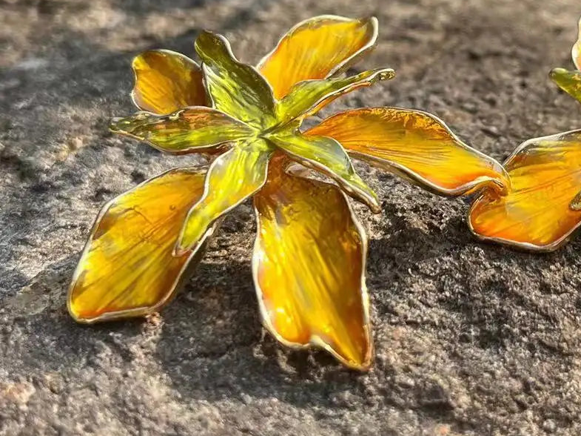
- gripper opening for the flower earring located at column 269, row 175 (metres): 0.052
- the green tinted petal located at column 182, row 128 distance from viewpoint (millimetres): 186
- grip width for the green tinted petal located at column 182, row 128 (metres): 0.006
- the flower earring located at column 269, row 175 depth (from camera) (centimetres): 18.6
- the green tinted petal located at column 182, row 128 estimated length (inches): 0.8
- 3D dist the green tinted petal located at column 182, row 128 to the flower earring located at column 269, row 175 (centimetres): 1.3
